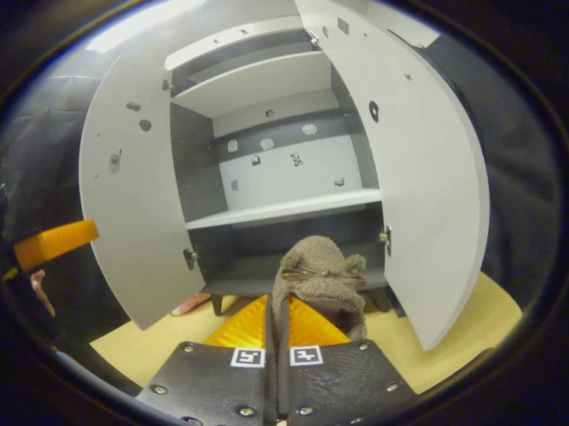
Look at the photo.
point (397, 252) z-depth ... 0.279 m
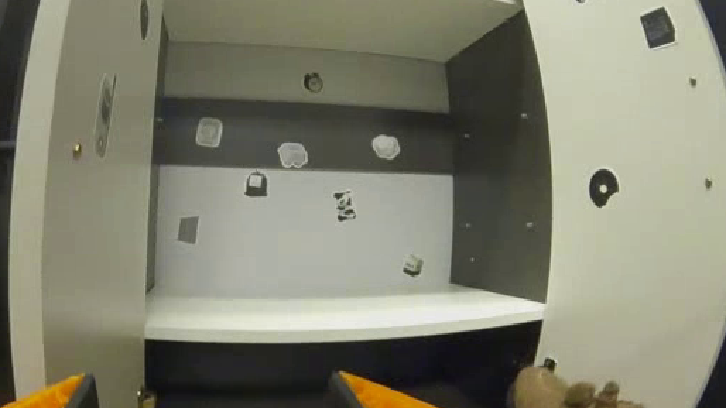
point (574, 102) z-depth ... 0.472 m
